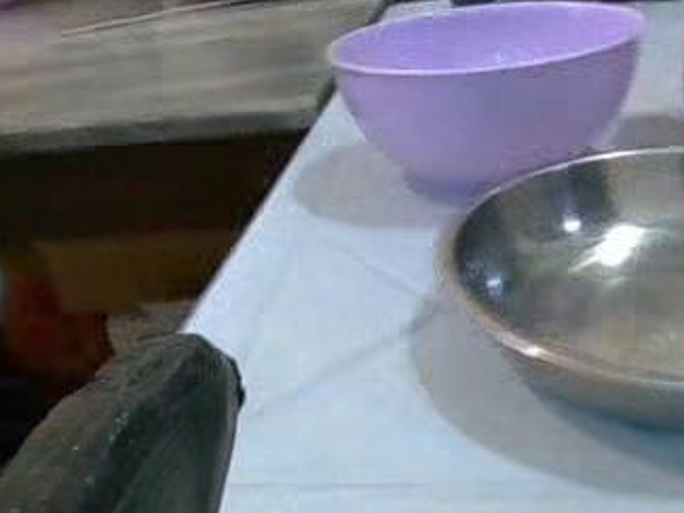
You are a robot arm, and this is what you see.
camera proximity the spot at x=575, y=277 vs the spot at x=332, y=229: the spot at x=575, y=277
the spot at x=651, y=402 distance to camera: 0.192 meters
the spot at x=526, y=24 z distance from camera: 0.434 meters
